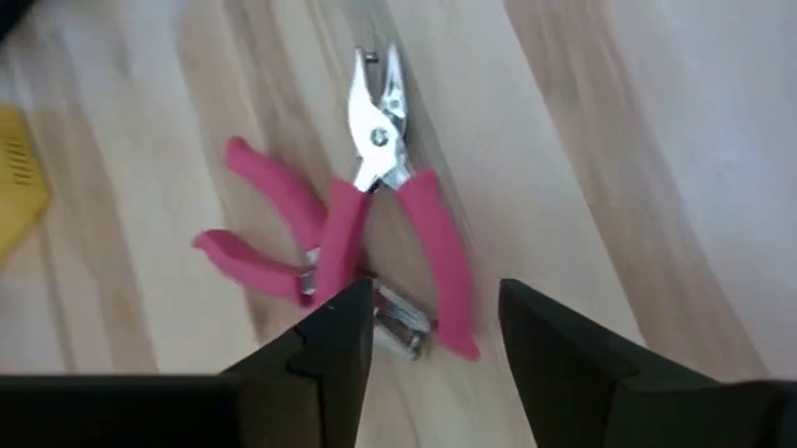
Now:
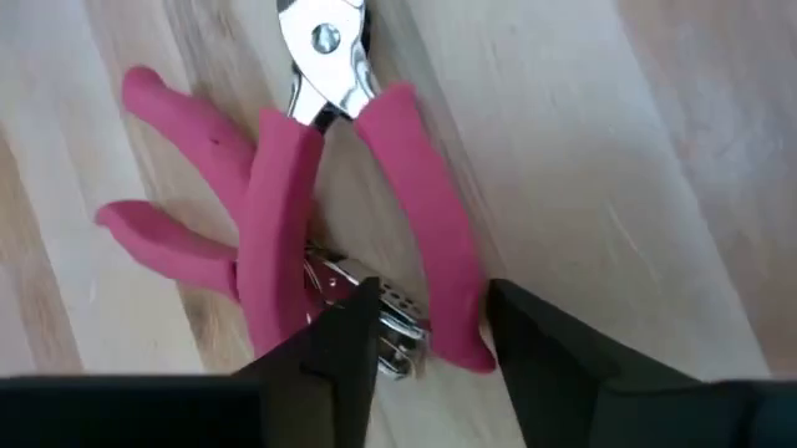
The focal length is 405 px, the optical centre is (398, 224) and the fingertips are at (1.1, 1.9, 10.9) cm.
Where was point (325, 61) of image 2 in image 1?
[378, 151]
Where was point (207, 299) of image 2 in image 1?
[269, 304]
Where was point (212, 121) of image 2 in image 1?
[288, 177]
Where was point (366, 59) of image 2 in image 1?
[405, 152]
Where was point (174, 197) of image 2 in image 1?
[248, 228]
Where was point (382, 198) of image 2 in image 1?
[406, 237]
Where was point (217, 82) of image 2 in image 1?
[288, 149]
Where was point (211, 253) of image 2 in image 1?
[279, 270]
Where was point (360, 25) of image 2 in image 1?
[402, 130]
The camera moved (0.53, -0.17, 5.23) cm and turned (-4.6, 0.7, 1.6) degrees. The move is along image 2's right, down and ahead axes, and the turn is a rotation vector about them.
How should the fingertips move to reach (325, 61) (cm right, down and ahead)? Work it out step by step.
Match in image 1: (378, 151)
Lens distortion: small
With the camera's turn undone = (378, 151) rotated by (4.6, -0.7, -1.6) degrees = (370, 117)
Disparity in y = 117 - 61 = 56 px
Pixels from centre = 117 - 224 = -107 px
Depth = (focal length · move down - pixels from centre · move ahead) / disparity = (405 · (-0.17) - (-107) · 5.23) / 56 = (-68.85 - (-559.61)) / 56 = 490.76 / 56 = 8.8 cm
Right of the camera = (x - centre x) · depth / focal length = (325 - 398) · 8.8 / 405 = -1.6 cm
Down from the camera = (y - centre y) · depth / focal length = (61 - 224) · 8.8 / 405 = -3.5 cm
From the fingertips = (right, down, depth) - fingertips = (-1.6, -3.5, 8.8) - (1.1, 1.9, 10.9) = (-2.7, -5.4, -2.1) cm
Is that point where the fingertips would close? no
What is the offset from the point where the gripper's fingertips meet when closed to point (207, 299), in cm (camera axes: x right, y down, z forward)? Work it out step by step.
Match in image 1: (269, 304)
Lens distortion: small
With the camera's turn undone = (269, 304) rotated by (4.6, -0.7, -1.6) degrees = (267, 275)
Disparity in x = 267 - 207 = 60 px
Pixels from centre = 267 - 398 = -131 px
Depth = (focal length · move right - pixels from centre · move ahead) / disparity = (405 · 0.53 - (-131) · 5.23) / 60 = (214.65 - (-685.13)) / 60 = 899.78 / 60 = 15.0 cm
Right of the camera = (x - centre x) · depth / focal length = (207 - 398) · 15.0 / 405 = -7.1 cm
Down from the camera = (y - centre y) · depth / focal length = (299 - 224) · 15.0 / 405 = 2.8 cm
From the fingertips = (right, down, depth) - fingertips = (-7.1, 2.8, 15.0) - (1.1, 1.9, 10.9) = (-8.2, 0.9, 4.1) cm
Is that point where the fingertips would close? no
